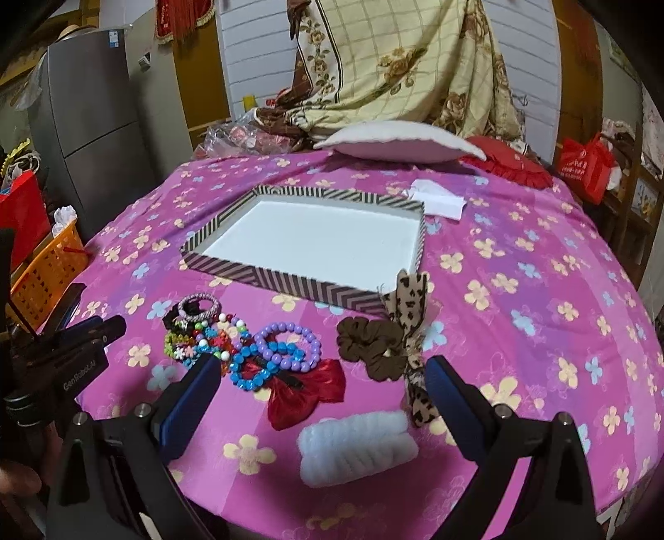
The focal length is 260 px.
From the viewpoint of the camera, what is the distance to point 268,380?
0.703ft

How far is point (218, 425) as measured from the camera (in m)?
0.194

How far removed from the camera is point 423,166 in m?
0.604

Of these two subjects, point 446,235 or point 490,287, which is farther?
point 446,235

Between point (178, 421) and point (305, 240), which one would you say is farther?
point (305, 240)

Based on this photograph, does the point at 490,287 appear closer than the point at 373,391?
No

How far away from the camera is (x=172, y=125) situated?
1247mm

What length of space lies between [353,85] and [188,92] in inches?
39.70

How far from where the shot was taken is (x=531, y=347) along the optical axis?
0.683 feet

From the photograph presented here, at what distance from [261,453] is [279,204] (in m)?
0.433

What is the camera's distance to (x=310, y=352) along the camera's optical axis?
0.248 m

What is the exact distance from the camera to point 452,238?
13.92 inches

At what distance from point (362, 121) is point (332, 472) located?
1021 millimetres

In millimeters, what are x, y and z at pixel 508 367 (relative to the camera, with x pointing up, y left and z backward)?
(-85, -192, -197)

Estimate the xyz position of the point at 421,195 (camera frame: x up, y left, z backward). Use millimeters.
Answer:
(175, -199, -450)

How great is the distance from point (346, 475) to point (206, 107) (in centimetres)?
166.5

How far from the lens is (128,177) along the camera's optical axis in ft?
3.497
